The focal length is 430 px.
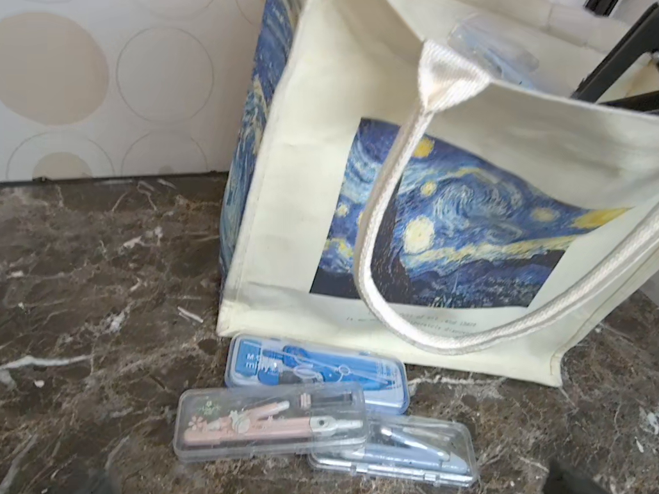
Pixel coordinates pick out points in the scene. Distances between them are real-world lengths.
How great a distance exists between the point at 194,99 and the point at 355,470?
1.339 feet

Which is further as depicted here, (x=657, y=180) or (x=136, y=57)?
(x=136, y=57)

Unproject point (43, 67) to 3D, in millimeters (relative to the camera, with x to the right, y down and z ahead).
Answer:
(-276, -162, 415)

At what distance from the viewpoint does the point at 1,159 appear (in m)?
0.447

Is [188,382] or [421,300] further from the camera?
[421,300]

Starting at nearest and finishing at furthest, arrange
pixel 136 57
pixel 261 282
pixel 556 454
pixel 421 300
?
1. pixel 261 282
2. pixel 421 300
3. pixel 556 454
4. pixel 136 57

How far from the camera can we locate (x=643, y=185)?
0.275 m

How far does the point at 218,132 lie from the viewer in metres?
0.545

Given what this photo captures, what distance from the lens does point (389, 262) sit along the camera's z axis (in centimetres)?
33.7

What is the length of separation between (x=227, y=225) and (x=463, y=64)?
0.708 ft

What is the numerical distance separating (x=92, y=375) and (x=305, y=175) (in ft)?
0.707

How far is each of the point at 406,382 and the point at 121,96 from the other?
1.337ft

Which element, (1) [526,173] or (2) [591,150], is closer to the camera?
(2) [591,150]

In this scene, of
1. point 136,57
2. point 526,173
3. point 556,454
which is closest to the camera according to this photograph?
point 526,173

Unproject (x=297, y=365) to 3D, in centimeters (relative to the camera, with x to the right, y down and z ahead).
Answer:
(-2.7, 9.3, 36.3)

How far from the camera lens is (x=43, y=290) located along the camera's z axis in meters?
0.361

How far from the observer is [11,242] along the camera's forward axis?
0.385m

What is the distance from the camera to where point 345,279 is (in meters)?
0.340

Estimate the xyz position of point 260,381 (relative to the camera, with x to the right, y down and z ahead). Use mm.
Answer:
(-55, 101, 345)

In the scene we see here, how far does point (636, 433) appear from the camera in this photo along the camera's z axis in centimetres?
43.8

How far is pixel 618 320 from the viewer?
0.566m

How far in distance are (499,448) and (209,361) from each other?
263mm

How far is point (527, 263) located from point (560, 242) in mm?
33
